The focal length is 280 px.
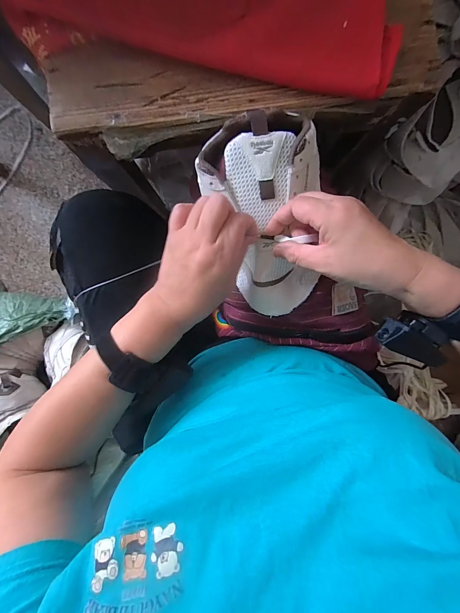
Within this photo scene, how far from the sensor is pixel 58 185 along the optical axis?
29.74 inches

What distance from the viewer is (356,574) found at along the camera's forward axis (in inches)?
5.71

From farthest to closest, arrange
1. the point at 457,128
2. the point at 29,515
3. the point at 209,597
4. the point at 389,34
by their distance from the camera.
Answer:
the point at 457,128
the point at 389,34
the point at 29,515
the point at 209,597

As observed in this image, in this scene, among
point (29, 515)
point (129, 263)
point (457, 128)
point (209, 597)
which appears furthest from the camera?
point (457, 128)

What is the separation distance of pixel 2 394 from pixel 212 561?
0.663m

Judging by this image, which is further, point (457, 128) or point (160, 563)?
point (457, 128)

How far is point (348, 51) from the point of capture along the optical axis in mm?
288

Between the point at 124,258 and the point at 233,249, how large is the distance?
0.193 m

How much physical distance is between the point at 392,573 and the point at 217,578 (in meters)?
0.091

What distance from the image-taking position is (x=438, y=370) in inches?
28.74

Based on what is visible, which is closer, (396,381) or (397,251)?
(397,251)

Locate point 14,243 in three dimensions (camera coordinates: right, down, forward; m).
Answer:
(-0.582, -0.171, 0.762)

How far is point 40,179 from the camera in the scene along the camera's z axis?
750mm

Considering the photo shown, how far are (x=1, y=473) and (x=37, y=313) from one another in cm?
50.1

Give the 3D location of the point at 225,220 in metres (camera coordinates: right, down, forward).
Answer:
(-0.004, -0.082, 0.267)

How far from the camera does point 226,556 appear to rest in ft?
0.528

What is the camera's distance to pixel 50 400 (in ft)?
0.875

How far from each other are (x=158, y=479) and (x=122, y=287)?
0.247m

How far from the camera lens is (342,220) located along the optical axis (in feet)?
0.800

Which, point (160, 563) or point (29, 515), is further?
point (29, 515)

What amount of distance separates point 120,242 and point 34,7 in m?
0.244

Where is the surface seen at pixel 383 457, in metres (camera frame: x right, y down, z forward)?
(0.099, 0.098, 0.182)

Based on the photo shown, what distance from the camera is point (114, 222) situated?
14.39 inches
